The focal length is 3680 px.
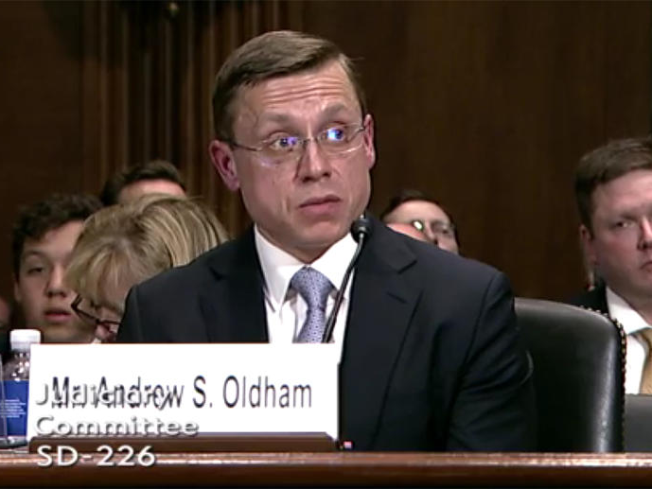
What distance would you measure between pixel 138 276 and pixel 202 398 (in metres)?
2.67

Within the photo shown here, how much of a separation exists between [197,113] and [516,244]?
44.7 inches

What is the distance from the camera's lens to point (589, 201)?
9605mm

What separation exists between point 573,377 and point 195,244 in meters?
1.44

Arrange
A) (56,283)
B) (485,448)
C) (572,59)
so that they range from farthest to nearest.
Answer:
(572,59) > (56,283) > (485,448)

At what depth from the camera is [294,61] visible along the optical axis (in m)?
6.05

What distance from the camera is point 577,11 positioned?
12.0 metres

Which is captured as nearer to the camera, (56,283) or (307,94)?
(307,94)

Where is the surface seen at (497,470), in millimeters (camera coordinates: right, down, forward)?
(181, 239, 3886)

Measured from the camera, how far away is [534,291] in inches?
473

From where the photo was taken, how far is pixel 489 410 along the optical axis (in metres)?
5.72

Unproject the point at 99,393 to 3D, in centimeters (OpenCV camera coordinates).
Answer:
(-27, 18, 442)

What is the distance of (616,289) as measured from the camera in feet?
30.2

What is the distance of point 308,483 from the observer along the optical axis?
3914mm

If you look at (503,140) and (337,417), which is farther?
(503,140)

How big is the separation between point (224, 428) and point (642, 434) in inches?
79.9

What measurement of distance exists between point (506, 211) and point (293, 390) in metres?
7.75

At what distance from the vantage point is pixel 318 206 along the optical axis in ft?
19.6

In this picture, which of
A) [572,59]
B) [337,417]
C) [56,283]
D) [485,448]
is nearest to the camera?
[337,417]

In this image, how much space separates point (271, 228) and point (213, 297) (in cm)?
15

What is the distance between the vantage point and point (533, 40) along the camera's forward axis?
1201cm

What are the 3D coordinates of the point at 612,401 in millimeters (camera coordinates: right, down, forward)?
(457, 250, 5868)

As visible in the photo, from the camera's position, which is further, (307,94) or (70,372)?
(307,94)
